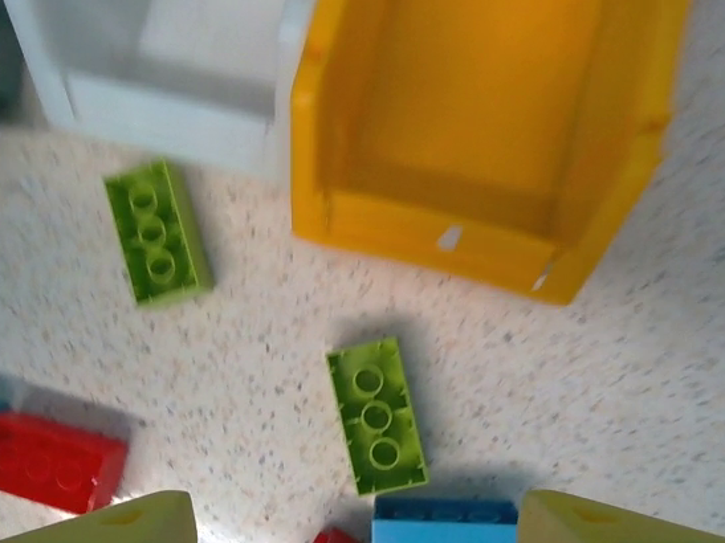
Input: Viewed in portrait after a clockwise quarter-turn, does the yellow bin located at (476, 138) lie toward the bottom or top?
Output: bottom
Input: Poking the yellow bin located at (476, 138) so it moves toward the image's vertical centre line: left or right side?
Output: right
